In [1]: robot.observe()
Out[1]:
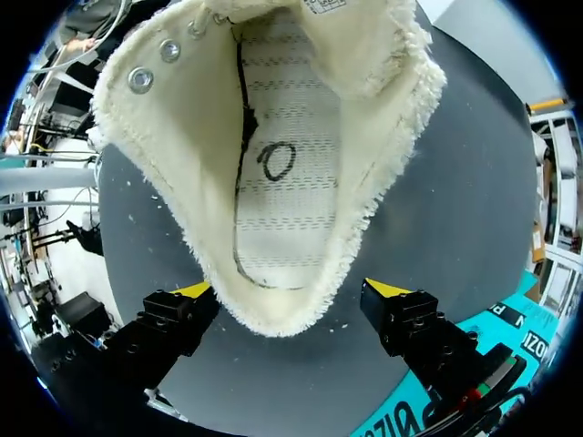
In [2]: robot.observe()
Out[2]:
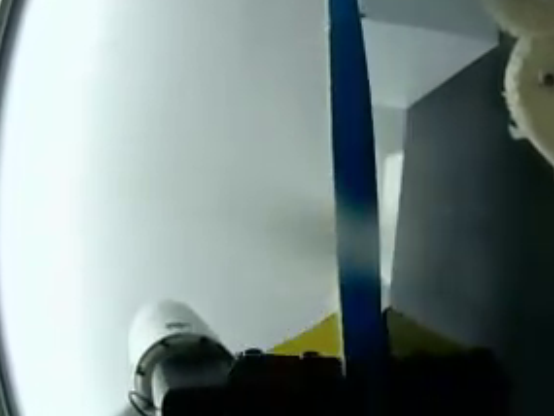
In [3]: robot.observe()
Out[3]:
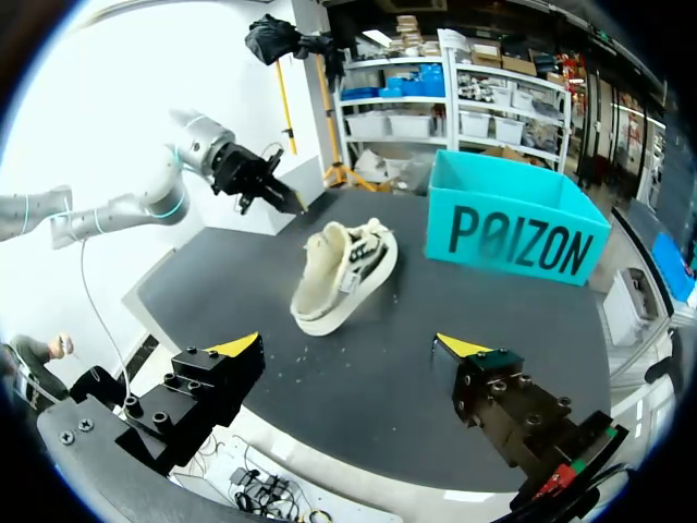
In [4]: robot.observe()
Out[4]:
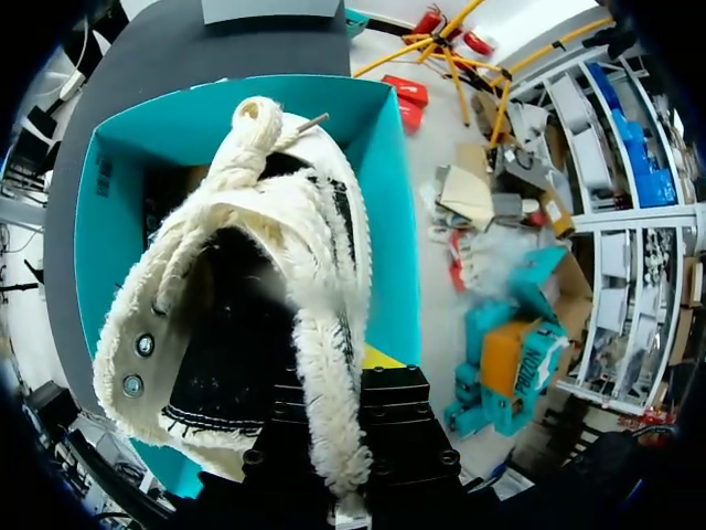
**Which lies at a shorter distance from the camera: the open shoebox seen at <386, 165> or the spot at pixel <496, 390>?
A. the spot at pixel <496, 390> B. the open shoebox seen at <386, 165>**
B.

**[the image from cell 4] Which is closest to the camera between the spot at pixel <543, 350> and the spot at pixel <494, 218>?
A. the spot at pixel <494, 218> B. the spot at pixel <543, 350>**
B.

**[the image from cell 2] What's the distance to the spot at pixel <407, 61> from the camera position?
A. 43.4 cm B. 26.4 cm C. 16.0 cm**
A.

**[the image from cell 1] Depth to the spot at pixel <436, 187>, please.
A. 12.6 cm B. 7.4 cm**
A.

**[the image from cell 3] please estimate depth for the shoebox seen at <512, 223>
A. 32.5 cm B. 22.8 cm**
A.

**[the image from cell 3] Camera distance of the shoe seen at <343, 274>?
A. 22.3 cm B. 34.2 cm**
B.

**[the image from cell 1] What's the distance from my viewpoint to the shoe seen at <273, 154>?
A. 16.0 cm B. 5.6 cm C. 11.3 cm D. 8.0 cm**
C.

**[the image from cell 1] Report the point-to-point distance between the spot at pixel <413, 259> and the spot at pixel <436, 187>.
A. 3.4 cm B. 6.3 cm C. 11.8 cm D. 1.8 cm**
B.

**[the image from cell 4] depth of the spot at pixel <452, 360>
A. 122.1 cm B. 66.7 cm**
A.

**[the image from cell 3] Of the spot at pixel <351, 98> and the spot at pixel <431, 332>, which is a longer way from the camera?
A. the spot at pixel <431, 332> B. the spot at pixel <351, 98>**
B.

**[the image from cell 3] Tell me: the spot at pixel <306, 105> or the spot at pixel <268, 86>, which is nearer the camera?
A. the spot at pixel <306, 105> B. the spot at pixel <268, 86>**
B.

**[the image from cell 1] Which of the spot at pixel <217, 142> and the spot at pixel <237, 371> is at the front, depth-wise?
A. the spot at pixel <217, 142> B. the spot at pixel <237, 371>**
A.

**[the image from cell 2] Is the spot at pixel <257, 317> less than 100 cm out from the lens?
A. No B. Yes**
A.

